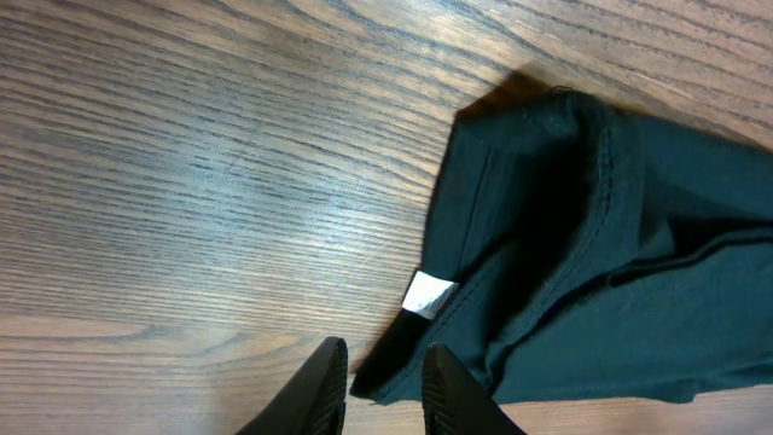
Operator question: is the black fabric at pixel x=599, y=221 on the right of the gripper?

yes

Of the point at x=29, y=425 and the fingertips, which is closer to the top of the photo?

the fingertips

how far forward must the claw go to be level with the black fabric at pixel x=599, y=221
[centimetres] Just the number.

5.7

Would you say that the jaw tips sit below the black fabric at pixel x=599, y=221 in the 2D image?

yes

